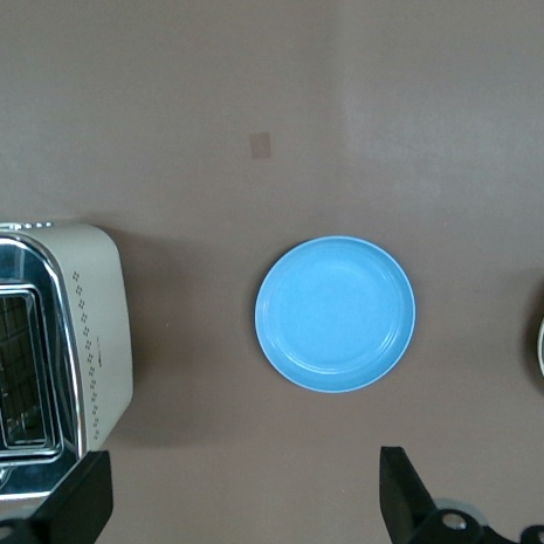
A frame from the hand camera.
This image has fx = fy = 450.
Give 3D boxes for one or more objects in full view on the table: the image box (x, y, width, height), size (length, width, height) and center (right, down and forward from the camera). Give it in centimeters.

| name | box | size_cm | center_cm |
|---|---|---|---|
| blue plate | [255, 236, 160, 156] | [19.4, 19.3, 1.8] | [7.9, 5.5, 57.1] |

